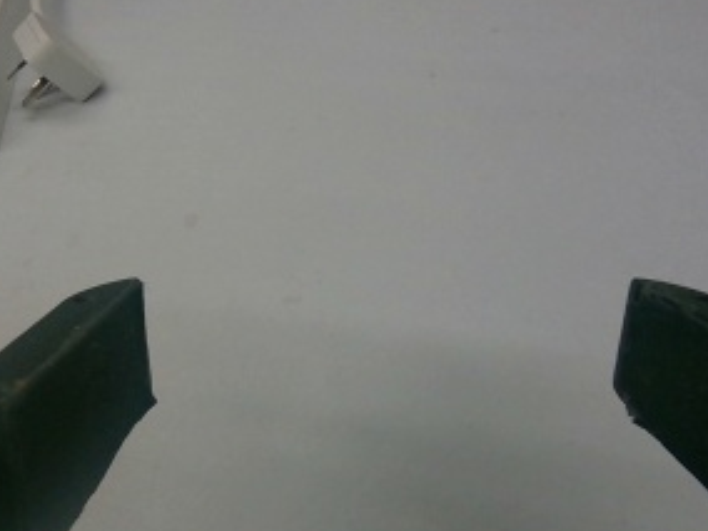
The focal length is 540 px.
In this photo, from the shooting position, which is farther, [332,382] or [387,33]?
[387,33]

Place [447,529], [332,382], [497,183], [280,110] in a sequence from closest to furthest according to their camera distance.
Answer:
[447,529] → [332,382] → [497,183] → [280,110]

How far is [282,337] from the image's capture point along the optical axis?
6.95 inches

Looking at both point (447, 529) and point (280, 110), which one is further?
point (280, 110)

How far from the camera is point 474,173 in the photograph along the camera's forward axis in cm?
21.9

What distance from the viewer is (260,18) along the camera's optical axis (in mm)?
308

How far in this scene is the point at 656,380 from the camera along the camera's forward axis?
0.088 metres

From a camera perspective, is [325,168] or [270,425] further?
[325,168]

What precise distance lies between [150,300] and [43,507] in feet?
0.430

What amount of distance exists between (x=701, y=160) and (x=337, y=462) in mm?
182

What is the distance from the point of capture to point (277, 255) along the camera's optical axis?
0.198 metres

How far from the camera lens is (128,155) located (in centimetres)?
23.7

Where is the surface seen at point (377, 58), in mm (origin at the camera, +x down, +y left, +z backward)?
(-104, -12, -273)

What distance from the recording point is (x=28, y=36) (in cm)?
24.4

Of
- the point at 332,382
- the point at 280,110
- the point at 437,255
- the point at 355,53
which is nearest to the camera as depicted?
the point at 332,382

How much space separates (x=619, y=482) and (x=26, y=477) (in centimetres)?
14.1

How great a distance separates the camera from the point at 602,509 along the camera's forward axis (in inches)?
5.54

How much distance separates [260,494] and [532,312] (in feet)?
0.331

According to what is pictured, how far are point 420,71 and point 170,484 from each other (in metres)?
0.211

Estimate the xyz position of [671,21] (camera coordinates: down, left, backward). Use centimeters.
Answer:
(-12.3, -16.0, -28.0)

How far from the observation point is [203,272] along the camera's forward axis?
7.66 inches

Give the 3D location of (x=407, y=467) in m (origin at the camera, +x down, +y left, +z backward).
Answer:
(0.056, -0.015, -0.149)

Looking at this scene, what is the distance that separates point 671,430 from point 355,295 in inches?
4.43
